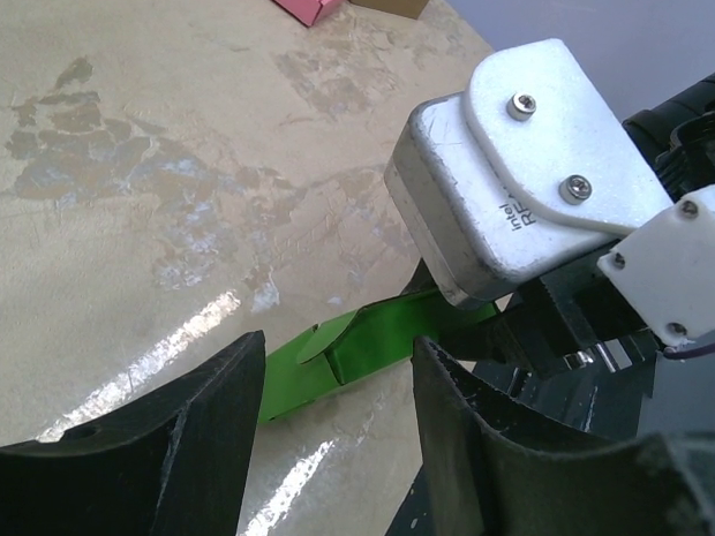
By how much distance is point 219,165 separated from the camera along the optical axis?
0.307 m

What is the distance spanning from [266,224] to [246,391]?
19.3cm

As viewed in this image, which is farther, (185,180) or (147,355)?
(185,180)

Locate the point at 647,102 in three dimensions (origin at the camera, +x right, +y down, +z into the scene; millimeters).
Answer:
(405, -232, 617)

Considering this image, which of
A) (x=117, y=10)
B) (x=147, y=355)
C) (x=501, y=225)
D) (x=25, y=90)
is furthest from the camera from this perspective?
(x=117, y=10)

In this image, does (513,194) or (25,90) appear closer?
(513,194)

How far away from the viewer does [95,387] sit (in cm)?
21.0

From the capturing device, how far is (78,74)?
28.6 centimetres

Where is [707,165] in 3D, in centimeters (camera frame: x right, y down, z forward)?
(10.5, -3.1, 13.2)

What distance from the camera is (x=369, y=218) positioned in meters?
0.353

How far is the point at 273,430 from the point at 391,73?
0.384m

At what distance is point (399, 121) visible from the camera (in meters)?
0.438

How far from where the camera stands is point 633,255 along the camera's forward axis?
0.072 m

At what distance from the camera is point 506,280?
8.3 centimetres

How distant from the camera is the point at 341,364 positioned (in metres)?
0.165

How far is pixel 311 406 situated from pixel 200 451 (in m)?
0.176

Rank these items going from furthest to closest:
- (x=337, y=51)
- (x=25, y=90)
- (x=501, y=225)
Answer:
(x=337, y=51), (x=25, y=90), (x=501, y=225)

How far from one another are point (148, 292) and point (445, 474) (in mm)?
201

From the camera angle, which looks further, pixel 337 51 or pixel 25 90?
pixel 337 51

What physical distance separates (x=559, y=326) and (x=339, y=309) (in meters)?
0.221

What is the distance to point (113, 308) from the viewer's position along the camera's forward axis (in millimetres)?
230

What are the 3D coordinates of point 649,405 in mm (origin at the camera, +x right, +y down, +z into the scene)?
(266, 125, 401)
